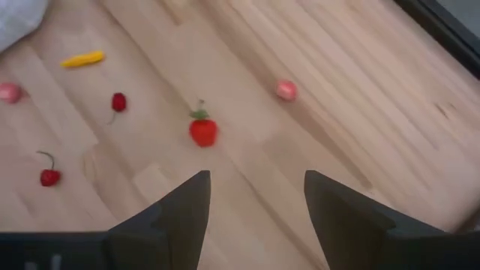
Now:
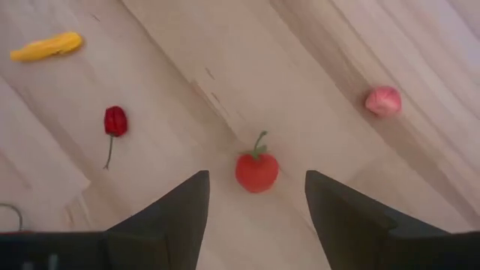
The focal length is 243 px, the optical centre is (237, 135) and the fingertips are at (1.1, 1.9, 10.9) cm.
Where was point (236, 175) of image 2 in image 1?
[191, 135]
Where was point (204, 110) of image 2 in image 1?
[173, 96]
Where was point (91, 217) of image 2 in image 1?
[97, 163]
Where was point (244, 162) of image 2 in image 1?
[195, 125]
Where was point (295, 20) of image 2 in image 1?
[230, 41]
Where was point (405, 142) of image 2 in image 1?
[303, 116]
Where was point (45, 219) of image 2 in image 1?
[68, 164]
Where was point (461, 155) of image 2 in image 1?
[340, 124]
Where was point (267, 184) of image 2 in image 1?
[209, 139]
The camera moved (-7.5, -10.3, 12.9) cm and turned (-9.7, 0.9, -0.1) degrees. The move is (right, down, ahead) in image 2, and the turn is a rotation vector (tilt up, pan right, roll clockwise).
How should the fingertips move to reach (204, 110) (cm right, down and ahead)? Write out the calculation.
Same point in image 1: (173, 96)
Lens distortion: small
Corrected for the turn = (173, 96) rotated by (9.7, -0.9, 0.1) degrees = (166, 52)
Parallax in y = 52 - 110 = -58 px
Pixels from centre = 52 - 135 = -83 px
Depth = (focal length × move down - pixels from centre × move ahead) / parallax = (243 × (-10.3) - (-83) × 12.9) / (-58) = (-2502.9 - (-1070.7)) / (-58) = -1432.2 / (-58) = 24.7 cm
Right of the camera = (x - centre x) × depth / focal length = (204 - 237) × 24.7 / 243 = -3.4 cm
Down from the camera = (y - centre y) × depth / focal length = (110 - 135) × 24.7 / 243 = -2.5 cm
From the fingertips = (right, down, depth) - fingertips = (-3.4, -2.5, 24.7) - (1.1, 1.9, 10.9) = (-4.5, -4.4, 13.8) cm
Would the fingertips close on that exact spot? no
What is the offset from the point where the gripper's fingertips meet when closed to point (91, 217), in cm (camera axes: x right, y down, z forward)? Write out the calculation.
Same point in image 1: (97, 163)
Lens distortion: small
Corrected for the turn = (97, 163) rotated by (9.7, -0.9, 0.1) degrees = (93, 122)
Parallax in y = 122 - 217 = -95 px
Pixels from centre = 122 - 135 = -13 px
Depth = (focal length × move down - pixels from centre × move ahead) / parallax = (243 × (-10.3) - (-13) × 12.9) / (-95) = (-2502.9 - (-167.7)) / (-95) = -2335.2 / (-95) = 24.6 cm
Right of the camera ≈ -15.0 cm
Down from the camera ≈ 8.4 cm
From the fingertips = (right, down, depth) - fingertips = (-15.0, 8.4, 24.6) - (1.1, 1.9, 10.9) = (-16.1, 6.5, 13.7) cm
Would the fingertips close on that exact spot? no
